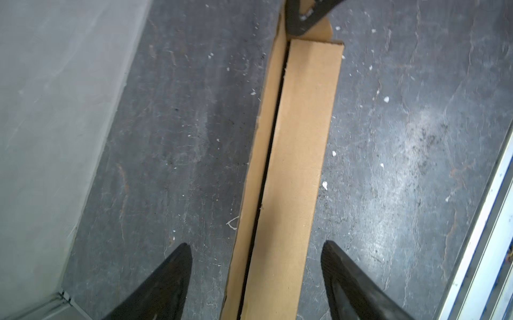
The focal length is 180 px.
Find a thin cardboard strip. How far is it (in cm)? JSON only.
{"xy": [291, 189], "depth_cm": 15.2}
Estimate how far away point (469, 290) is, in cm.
24.6
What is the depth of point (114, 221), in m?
0.427
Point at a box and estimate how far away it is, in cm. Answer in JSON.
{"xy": [264, 281], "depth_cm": 15.1}
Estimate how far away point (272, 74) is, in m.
0.134
